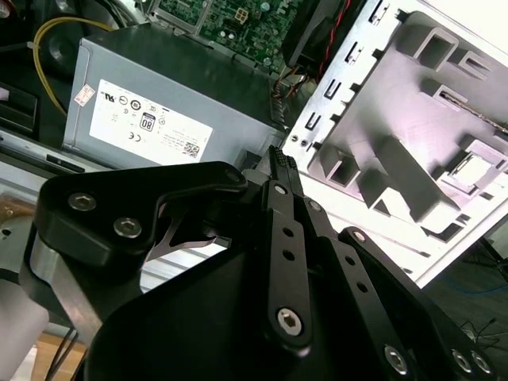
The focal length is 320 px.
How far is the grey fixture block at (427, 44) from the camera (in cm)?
31.3
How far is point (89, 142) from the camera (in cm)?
22.1
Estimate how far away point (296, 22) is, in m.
0.25
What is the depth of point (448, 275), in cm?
165.4
